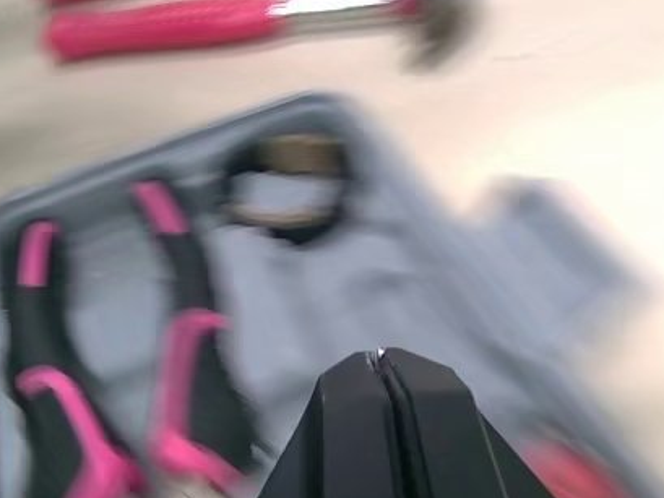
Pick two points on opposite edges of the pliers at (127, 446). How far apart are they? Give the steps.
Real size: about 4.8 cm
Edges: (32, 461), (255, 426)
Size in pixels = sqrt((255 - 32)^2 + (461 - 426)^2) = 226 px
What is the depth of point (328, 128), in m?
0.195
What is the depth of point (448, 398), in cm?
7.5
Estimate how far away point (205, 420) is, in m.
0.138
